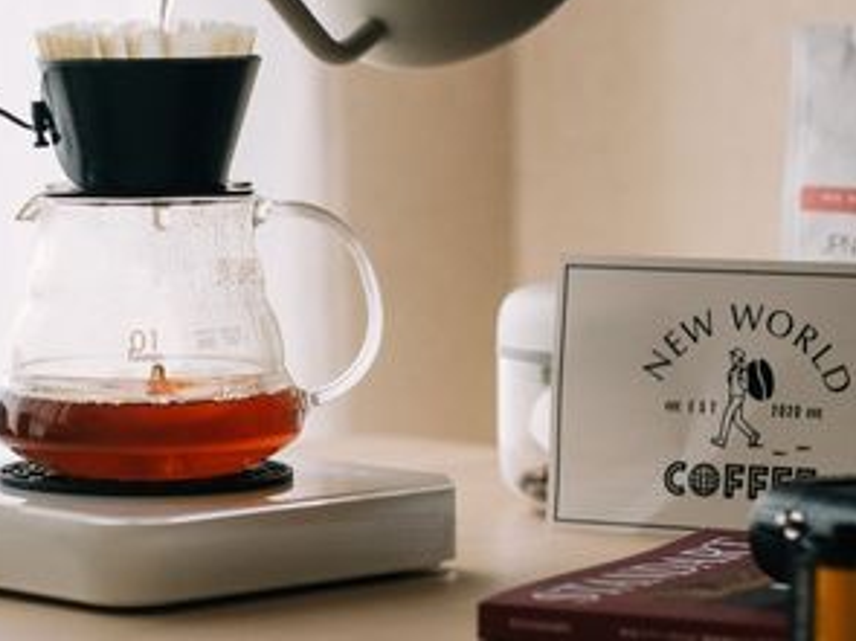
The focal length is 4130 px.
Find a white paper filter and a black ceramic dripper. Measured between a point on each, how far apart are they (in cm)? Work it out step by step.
White paper filter: at (143, 42), depth ~ 136.9 cm
Black ceramic dripper: at (137, 123), depth ~ 135.8 cm
Difference across the image ~ 2.7 cm
Depth difference = 136.9 - 135.8 = 1.1 cm
Distance = sqrt(difference across the image**2 + depth difference**2) = sqrt(2.7**2 + 1.1**2) = 2.9 cm
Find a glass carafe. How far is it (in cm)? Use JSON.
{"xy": [161, 337], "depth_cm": 138.1}
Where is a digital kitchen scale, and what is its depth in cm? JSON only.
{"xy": [149, 532], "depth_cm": 130.6}
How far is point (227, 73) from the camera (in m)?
1.37
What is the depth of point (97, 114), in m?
1.36
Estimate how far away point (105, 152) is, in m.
1.36
